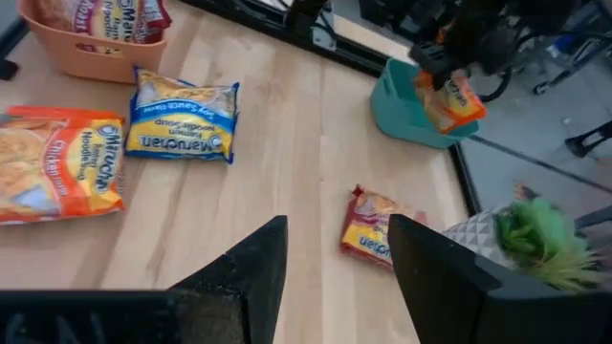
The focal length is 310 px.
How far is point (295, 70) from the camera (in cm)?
57.4
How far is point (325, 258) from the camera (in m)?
0.401
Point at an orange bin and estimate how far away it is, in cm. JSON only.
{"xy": [81, 63], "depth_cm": 36.5}
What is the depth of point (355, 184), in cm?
48.9
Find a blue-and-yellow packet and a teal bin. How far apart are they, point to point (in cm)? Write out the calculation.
Blue-and-yellow packet: pixel (184, 113), depth: about 37.3 cm
Teal bin: pixel (403, 120), depth: about 54.7 cm
Offset in the image plane: about 31.9 cm
Depth offset = 54.7 - 37.3 = 17.4 cm
Distance = sqrt(offset in the image plane^2 + depth offset^2) = sqrt(31.9^2 + 17.4^2) = 36.3 cm
